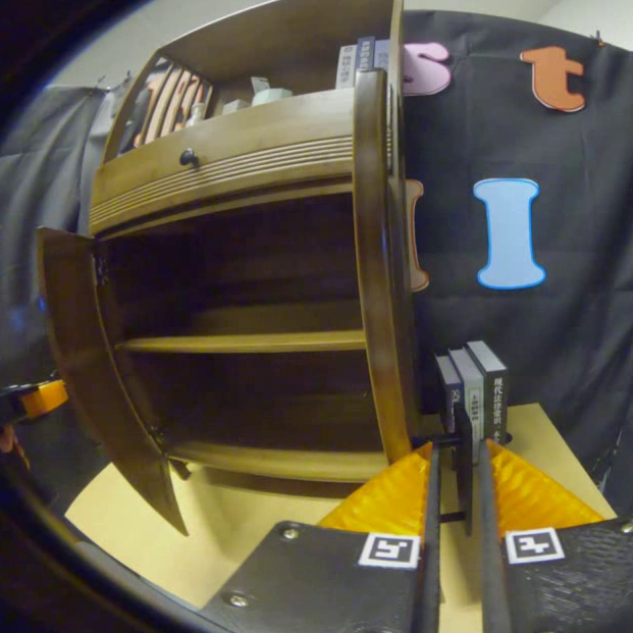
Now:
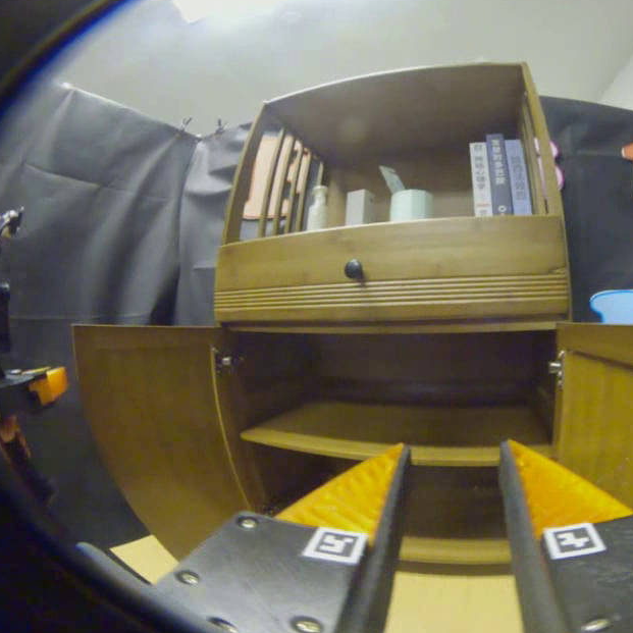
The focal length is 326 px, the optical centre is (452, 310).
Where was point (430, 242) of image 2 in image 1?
[259, 121]
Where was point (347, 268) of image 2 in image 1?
[182, 156]
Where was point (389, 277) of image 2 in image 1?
[219, 158]
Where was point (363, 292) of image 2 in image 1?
[196, 175]
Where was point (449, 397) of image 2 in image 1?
[321, 292]
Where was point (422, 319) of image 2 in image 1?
[245, 191]
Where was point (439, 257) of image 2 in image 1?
[264, 133]
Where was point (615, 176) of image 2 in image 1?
[510, 76]
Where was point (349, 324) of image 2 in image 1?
[188, 209]
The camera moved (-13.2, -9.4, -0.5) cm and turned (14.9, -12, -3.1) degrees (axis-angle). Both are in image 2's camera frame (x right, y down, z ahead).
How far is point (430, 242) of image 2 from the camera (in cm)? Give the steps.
Same point in image 1: (259, 121)
Lens distortion: too large to triangulate
Depth ≈ 40.0 cm
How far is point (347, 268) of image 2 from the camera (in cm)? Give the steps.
Same point in image 1: (182, 156)
Lens distortion: too large to triangulate
Depth ≈ 37.9 cm
